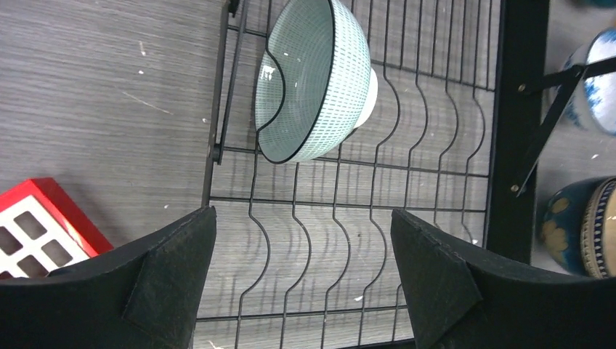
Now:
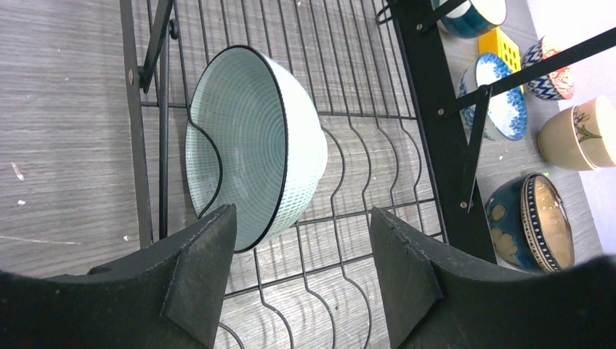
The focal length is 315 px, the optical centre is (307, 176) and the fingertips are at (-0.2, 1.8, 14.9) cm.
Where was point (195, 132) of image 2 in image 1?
[269, 60]
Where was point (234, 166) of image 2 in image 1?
[295, 97]
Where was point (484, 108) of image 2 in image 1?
[571, 91]
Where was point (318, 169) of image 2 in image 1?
[359, 109]
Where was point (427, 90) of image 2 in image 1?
[515, 59]
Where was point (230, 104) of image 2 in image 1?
[303, 40]
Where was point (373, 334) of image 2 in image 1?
[386, 270]
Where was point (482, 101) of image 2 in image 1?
[570, 82]
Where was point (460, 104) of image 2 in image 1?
[545, 82]
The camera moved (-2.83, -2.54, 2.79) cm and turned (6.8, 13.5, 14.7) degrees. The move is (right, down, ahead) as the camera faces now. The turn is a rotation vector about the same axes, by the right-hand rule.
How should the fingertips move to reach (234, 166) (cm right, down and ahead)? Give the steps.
Match in image 1: (295, 97)
Lens distortion: small
Without the rotation = (295, 97) rotated by (-6.8, -13.5, -14.7) degrees = (205, 148)
Shift in x = 205 − 234 = -29 px
Pixels from centre = 205 − 307 = -102 px
Depth = (focal length × move right − pixels from centre × move ahead) / shift = (315 × (-2.83) − (-102) × 2.79) / (-29) = (-891.45 − (-284.58)) / (-29) = -606.87 / (-29) = 20.9 cm
Right of the camera = (x − centre x) × depth / focal length = (234 − 307) × 20.9 / 315 = -4.8 cm
Down from the camera = (y − centre y) × depth / focal length = (166 − 176) × 20.9 / 315 = -0.7 cm
From the fingertips = (right, down, depth) − fingertips = (-4.8, -0.7, 20.9) − (-0.2, 1.8, 14.9) = (-4.6, -2.5, 6.0) cm
Between the fingers? no
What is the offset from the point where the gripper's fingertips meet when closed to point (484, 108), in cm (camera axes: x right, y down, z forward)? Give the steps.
Match in image 1: (571, 91)
Lens distortion: small
Without the rotation = (571, 91) rotated by (-6.8, -13.5, -14.7) degrees = (439, 94)
Shift in x = 439 − 484 = -45 px
Pixels from centre = 439 − 307 = 132 px
Depth = (focal length × move right − pixels from centre × move ahead) / shift = (315 × (-2.83) − 132 × 2.79) / (-45) = (-891.45 − 368.28) / (-45) = -1259.73 / (-45) = 28.0 cm
Right of the camera ≈ 15.9 cm
Down from the camera ≈ -6.1 cm
From the fingertips = (right, down, depth) − fingertips = (15.9, -6.1, 28.0) − (-0.2, 1.8, 14.9) = (16.1, -7.9, 13.1) cm
Between the fingers? no
